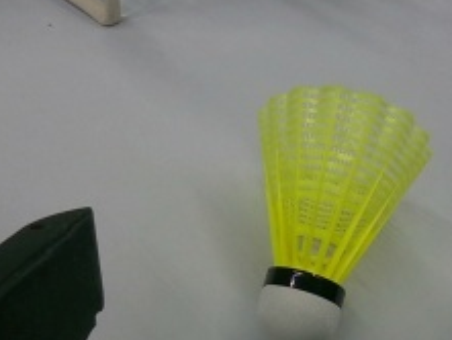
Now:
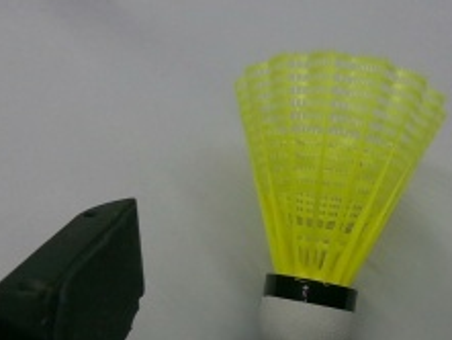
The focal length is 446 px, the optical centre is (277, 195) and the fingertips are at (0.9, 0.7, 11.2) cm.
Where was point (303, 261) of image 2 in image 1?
[300, 256]
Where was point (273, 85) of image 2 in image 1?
[289, 111]
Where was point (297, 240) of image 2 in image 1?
[296, 238]
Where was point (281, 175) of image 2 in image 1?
[288, 184]
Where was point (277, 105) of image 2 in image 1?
[290, 127]
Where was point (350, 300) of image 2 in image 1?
[339, 296]
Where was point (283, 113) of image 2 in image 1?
[294, 133]
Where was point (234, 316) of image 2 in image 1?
[233, 309]
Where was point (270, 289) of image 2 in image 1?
[270, 279]
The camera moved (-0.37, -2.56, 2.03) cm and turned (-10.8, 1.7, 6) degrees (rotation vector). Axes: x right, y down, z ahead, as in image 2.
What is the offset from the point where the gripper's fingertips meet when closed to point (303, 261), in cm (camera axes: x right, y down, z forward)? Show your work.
In image 1: (300, 256)
Lens distortion: small
Without the rotation = (300, 256) rotated by (10.8, -1.7, -6) degrees = (288, 170)
Parallax in y = 170 − 261 = -91 px
Pixels from centre = 170 − 195 = -25 px
Depth = (focal length × move down − pixels from centre × move ahead) ÷ parallax = (446 × (-2.56) − (-25) × 2.03) ÷ (-91) = (-1141.76 − (-50.75)) ÷ (-91) = -1091.01 ÷ (-91) = 12.0 cm
Right of the camera = (x − centre x) × depth ÷ focal length = (303 − 277) × 12.0 ÷ 446 = 0.7 cm
Down from the camera = (y − centre y) × depth ÷ focal length = (261 − 195) × 12.0 ÷ 446 = 1.8 cm
Offset = (right, down, depth) − fingertips = (0.7, 1.8, 12.0) − (0.9, 0.7, 11.2) = (-0.2, 1.1, 0.8) cm
Between the fingers? maybe
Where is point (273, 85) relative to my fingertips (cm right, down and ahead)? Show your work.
In image 1: (289, 111)
Lens distortion: small
Without the rotation = (289, 111) rotated by (10.8, -1.7, -6) degrees = (262, 20)
Parallax in y = 20 − 85 = -65 px
Pixels from centre = 20 − 195 = -175 px
Depth = (focal length × move down − pixels from centre × move ahead) ÷ parallax = (446 × (-2.56) − (-175) × 2.03) ÷ (-65) = (-1141.76 − (-355.25)) ÷ (-65) = -786.51 ÷ (-65) = 12.1 cm
Right of the camera = (x − centre x) × depth ÷ focal length = (273 − 277) × 12.1 ÷ 446 = -0.1 cm
Down from the camera = (y − centre y) × depth ÷ focal length = (85 − 195) × 12.1 ÷ 446 = -3.0 cm
Offset = (right, down, depth) − fingertips = (-0.1, -3.0, 12.1) − (0.9, 0.7, 11.2) = (-1.0, -3.7, 0.9) cm
Between the fingers? no
